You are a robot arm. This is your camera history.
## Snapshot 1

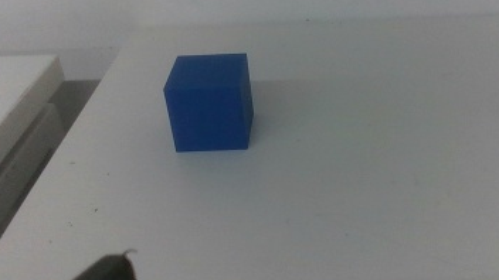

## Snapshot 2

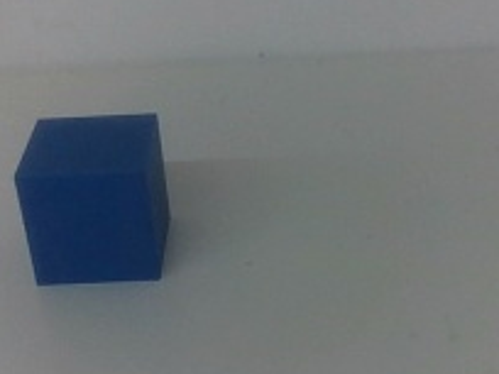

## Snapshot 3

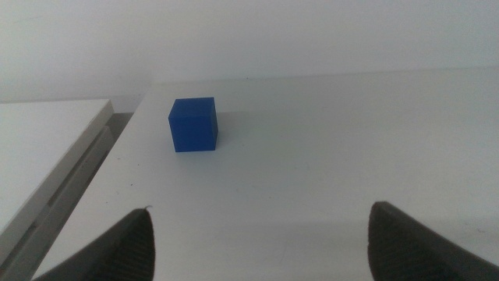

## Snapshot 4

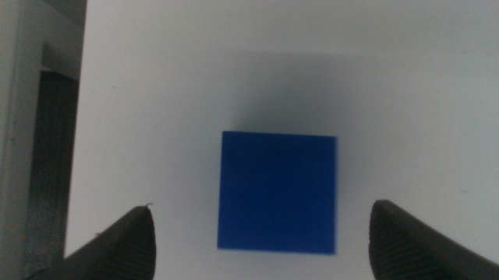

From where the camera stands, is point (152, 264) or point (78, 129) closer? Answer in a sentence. Point (152, 264) is closest.
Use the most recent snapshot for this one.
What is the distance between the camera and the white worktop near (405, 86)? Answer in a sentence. The camera is 20.2 cm from the white worktop near (405, 86).
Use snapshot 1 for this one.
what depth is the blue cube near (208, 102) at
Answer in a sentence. I'd estimate 41.5 cm.
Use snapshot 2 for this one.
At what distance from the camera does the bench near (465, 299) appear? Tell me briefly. 41.3 cm or so.
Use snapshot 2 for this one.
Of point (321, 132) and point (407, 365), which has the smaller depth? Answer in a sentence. Pretty sure it's point (407, 365).
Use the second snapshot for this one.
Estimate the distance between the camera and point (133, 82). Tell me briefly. Somewhere near 61.0 cm.
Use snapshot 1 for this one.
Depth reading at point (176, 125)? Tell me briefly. Depth: 42.8 cm.
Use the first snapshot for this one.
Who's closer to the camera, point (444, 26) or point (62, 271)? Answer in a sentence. Point (62, 271) sits closer.
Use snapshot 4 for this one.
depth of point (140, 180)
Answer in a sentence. It's about 19.8 cm away.
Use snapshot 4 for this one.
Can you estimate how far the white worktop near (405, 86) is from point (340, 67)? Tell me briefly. Roughly 3.8 cm.
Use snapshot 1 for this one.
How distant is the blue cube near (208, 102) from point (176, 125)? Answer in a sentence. The distance is about 2.9 cm.
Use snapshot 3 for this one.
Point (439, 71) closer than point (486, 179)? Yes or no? No.
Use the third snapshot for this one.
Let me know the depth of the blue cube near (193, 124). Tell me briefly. Estimated at 41.0 cm.
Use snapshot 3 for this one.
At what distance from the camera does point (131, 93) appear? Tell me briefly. 63.9 cm or so.
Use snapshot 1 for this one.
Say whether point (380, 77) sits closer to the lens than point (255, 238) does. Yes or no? No.
